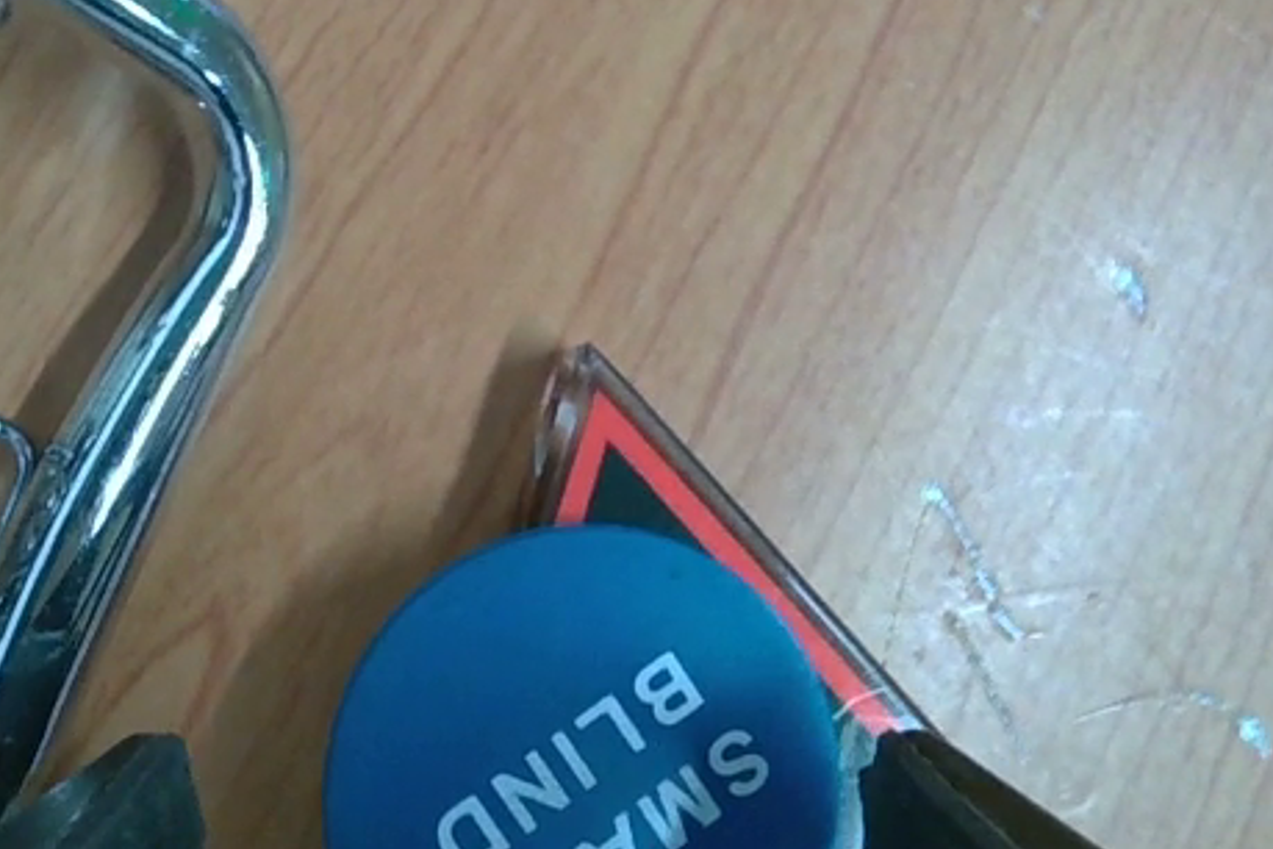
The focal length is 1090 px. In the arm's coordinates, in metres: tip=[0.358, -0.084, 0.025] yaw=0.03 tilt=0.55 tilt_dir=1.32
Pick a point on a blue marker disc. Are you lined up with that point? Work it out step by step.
Blue marker disc: at (581, 778)
Where the gripper would land: (527, 805)
Offset right in the picture ≈ 0.005 m
Offset up in the picture ≈ 0.003 m
Picture right, in the arm's axes = (cos(yaw), sin(yaw)) = (cos(0.03), sin(0.03)) = (1.000, 0.030)
Picture up, in the arm's axes = (-sin(yaw), cos(yaw)) = (-0.030, 1.000)
Move = offset right * picture right + offset up * picture up = 0.005 * (1.000, 0.030) + 0.003 * (-0.030, 1.000) = (0.005, 0.003) m
Goal = tip + move = (0.358, -0.084) + (0.005, 0.003) = (0.363, -0.081) m
Distance to move = sqrt(0.005^2 + 0.003^2) = 0.006 m
Lined up (within 0.02 m)? 0.006 < 0.02, so yes
